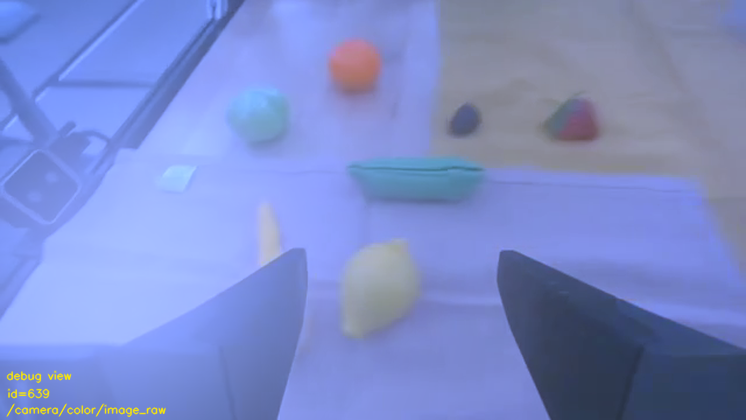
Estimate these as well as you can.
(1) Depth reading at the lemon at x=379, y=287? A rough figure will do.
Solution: 20cm.
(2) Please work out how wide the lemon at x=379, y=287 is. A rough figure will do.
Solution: 5cm.
